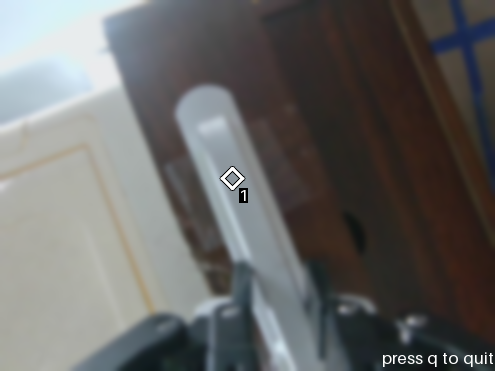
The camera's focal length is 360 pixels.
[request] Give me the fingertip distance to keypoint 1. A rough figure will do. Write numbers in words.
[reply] Five centimetres
